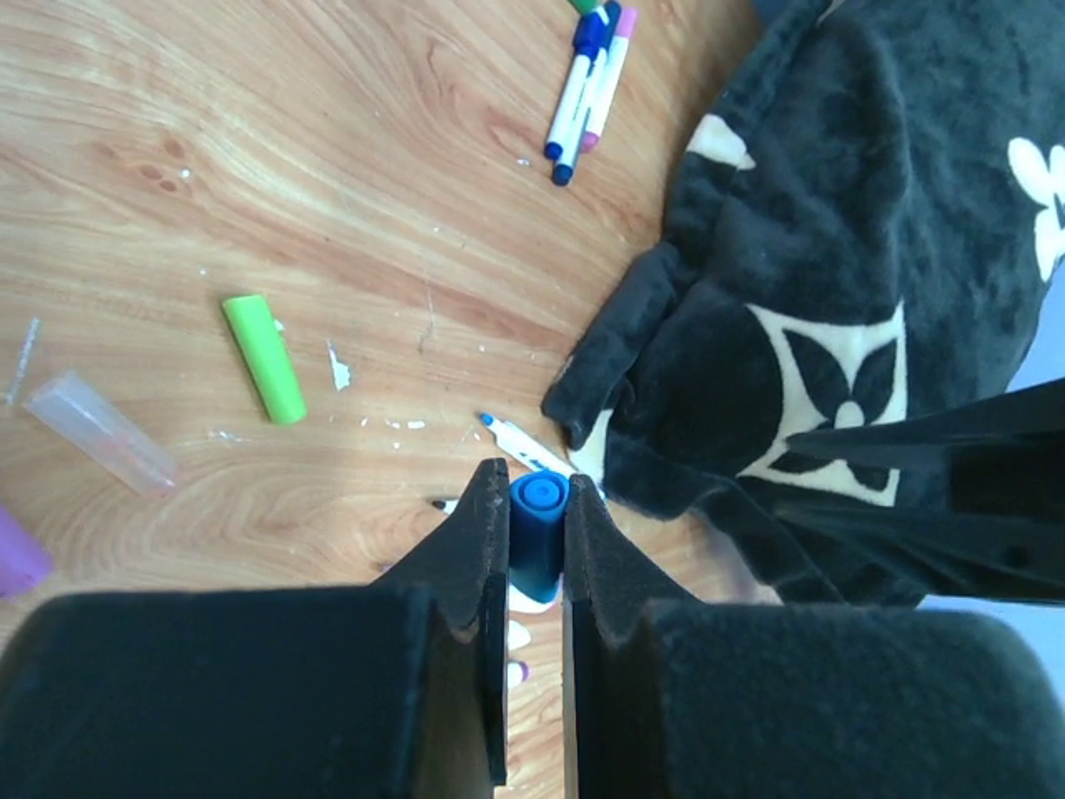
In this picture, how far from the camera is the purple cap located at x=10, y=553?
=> Approximately 145 mm.
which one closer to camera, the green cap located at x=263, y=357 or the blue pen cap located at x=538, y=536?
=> The nearer one is the blue pen cap.
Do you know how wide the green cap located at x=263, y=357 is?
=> roughly 13 mm
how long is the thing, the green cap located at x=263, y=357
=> Roughly 41 mm.
